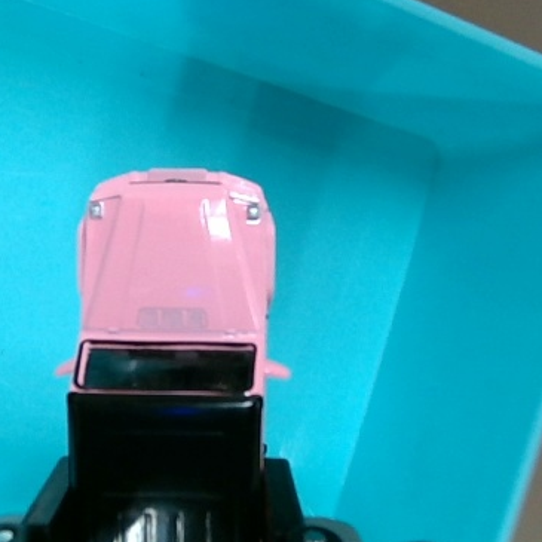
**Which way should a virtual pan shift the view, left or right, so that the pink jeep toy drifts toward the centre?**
left

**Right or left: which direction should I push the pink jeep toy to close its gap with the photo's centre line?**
right

